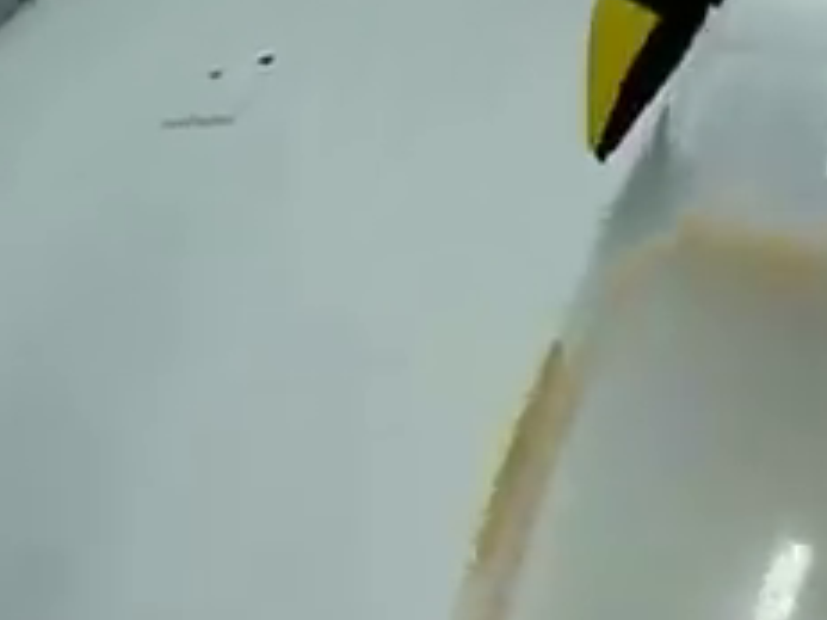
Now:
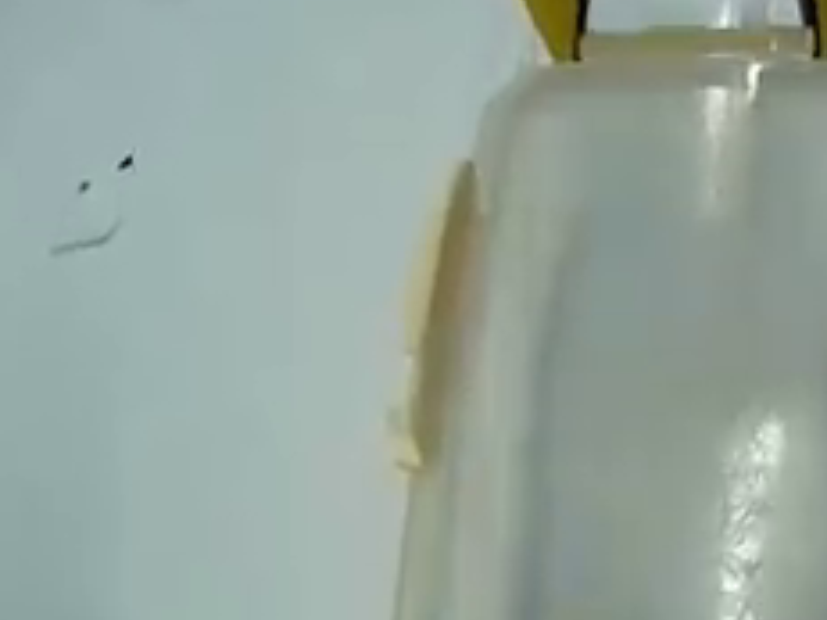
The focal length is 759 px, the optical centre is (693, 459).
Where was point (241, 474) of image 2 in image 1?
[312, 357]
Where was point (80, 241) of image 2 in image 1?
[192, 131]
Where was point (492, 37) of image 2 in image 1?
hidden
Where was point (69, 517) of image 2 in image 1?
[100, 375]
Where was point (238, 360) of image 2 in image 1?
[339, 249]
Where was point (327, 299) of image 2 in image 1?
[453, 209]
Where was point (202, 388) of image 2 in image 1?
[290, 270]
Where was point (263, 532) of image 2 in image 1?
[321, 417]
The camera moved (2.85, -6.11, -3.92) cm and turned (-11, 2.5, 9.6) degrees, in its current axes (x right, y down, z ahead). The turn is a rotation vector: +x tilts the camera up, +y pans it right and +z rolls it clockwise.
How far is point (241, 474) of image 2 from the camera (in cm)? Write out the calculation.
In image 1: (312, 357)
Lens distortion: too large to triangulate
Estimated depth ≈ 25.8 cm
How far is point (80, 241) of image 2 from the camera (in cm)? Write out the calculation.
In image 1: (192, 131)
Lens distortion: too large to triangulate
Estimated depth ≈ 30.1 cm
